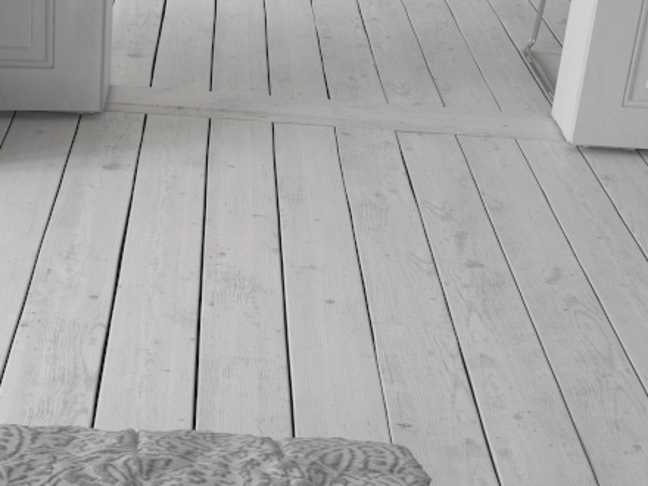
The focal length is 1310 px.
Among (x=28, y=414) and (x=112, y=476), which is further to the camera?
(x=28, y=414)

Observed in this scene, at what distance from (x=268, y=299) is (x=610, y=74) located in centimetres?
133

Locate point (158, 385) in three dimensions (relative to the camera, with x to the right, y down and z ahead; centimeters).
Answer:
(-30, 26, 242)

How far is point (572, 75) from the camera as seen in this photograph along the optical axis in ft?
12.1

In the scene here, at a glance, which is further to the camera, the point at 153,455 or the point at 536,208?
the point at 536,208

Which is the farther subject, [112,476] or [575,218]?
[575,218]

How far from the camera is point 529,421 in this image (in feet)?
7.93

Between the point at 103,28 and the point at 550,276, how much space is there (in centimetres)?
137

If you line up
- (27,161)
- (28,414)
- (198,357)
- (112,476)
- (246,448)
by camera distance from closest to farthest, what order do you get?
1. (112,476)
2. (246,448)
3. (28,414)
4. (198,357)
5. (27,161)

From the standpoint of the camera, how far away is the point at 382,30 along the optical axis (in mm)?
4482

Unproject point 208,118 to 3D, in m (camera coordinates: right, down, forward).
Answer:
(-0.32, -0.35, 3.60)

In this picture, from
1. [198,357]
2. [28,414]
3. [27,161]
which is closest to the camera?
[28,414]

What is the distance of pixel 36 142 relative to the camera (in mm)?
3347

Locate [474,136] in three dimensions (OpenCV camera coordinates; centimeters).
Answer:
(43, -30, 368)

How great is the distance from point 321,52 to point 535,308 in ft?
5.47

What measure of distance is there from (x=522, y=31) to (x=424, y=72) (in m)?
0.68

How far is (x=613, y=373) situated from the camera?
103 inches

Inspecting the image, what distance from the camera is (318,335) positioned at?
2.63 meters

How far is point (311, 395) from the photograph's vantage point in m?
2.43

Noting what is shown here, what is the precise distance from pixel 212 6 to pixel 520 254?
1937 mm

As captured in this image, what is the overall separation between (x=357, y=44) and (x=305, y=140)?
0.90 meters

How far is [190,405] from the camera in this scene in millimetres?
2366

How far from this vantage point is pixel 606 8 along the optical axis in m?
3.45
